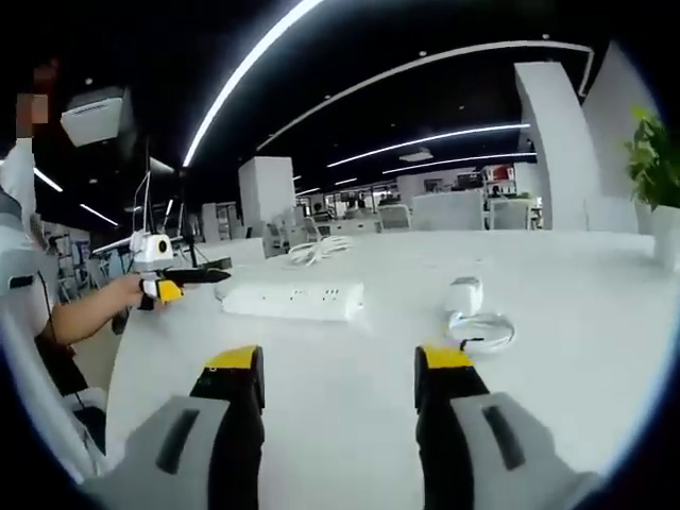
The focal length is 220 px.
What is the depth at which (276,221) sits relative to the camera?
4.542 m

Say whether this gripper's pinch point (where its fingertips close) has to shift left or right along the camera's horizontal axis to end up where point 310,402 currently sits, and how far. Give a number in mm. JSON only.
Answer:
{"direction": "left", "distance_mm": 32}

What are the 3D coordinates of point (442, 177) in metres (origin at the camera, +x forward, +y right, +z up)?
(4.442, 2.316, 1.680)

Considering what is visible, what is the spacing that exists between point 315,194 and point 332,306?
18.084 ft

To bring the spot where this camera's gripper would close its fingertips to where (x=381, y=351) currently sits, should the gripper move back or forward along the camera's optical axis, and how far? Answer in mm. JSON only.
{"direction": "forward", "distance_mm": 67}

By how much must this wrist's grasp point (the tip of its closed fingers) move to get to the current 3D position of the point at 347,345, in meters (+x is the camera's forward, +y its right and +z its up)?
(0.084, -0.002, -0.038)

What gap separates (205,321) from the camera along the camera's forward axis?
0.297 m

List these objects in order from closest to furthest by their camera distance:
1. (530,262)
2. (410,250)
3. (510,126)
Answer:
(530,262) < (410,250) < (510,126)

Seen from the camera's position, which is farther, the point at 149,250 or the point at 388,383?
the point at 149,250

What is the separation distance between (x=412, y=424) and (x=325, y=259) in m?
0.572

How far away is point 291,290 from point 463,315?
22.5 cm

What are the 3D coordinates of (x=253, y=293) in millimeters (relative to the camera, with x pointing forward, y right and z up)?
(323, -131, -63)

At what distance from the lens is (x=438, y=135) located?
12.884 feet

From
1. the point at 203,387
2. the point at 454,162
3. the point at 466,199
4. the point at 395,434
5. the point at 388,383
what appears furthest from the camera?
the point at 454,162

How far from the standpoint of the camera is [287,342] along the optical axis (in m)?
0.230

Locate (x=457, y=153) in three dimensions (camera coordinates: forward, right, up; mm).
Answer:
(4260, 2714, 2282)

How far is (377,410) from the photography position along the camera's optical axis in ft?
0.403

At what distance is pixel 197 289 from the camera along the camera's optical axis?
1.600 ft

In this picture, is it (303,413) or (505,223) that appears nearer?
(303,413)

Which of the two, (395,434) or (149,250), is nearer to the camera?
(395,434)

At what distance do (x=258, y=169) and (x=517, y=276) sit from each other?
502.7 cm

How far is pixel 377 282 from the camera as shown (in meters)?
0.402

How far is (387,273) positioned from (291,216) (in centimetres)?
411.2

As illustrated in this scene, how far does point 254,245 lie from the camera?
2.259m

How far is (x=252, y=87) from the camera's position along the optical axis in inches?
91.36

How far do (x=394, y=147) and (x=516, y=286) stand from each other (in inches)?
196.08

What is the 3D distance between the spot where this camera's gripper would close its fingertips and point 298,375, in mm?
83
